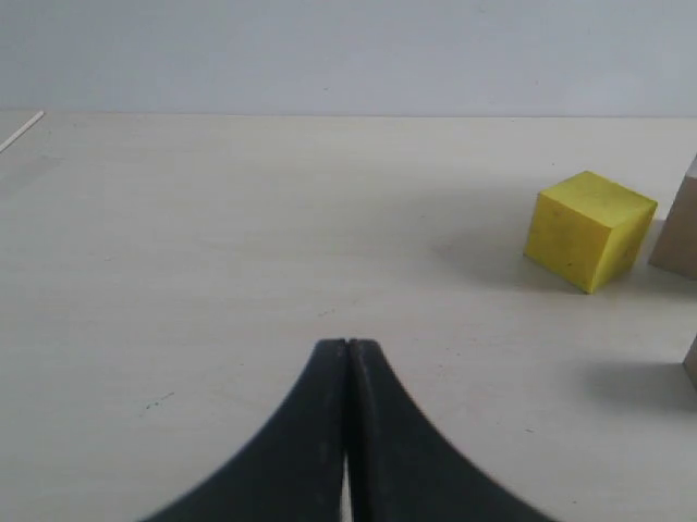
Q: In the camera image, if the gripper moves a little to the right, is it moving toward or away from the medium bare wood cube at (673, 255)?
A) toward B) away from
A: A)
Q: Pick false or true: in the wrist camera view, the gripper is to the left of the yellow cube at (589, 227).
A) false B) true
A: B)
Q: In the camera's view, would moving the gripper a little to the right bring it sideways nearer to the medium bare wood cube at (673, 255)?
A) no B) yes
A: B)
